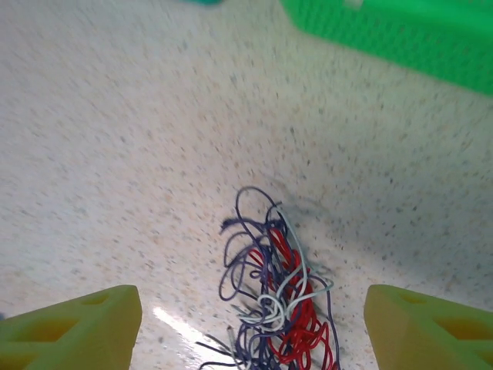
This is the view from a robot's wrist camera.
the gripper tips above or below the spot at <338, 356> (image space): above
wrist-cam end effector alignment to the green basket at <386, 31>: right by 8.1 centimeters, up by 7.7 centimeters
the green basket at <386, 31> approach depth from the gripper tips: 13.4 centimeters
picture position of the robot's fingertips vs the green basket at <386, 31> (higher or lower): lower
